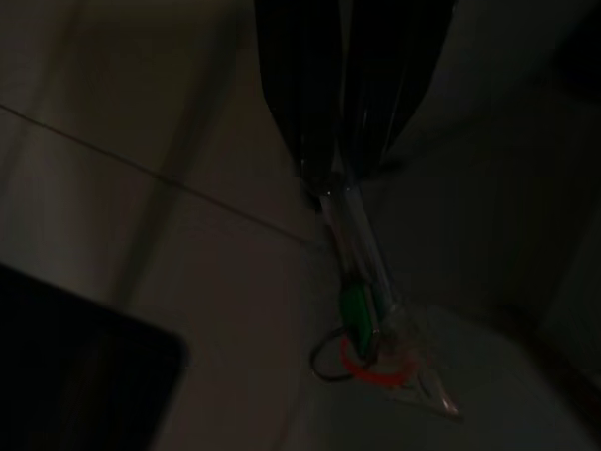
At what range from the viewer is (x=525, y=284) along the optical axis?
78.7 cm

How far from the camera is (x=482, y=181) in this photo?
0.80 meters

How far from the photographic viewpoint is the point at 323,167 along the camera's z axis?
0.09 m

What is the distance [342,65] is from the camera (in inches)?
3.08

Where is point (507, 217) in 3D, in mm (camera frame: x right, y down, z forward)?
(419, -16, 797)

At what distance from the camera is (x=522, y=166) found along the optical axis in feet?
2.63

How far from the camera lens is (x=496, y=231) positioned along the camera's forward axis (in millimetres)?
794

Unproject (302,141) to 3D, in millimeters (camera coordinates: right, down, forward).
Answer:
(1, -19, 89)

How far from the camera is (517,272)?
78.9 centimetres

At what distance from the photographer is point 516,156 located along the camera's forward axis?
80.2 centimetres

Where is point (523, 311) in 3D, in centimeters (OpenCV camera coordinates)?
(44.4, 17.1, 78.0)

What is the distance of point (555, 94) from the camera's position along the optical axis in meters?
0.80
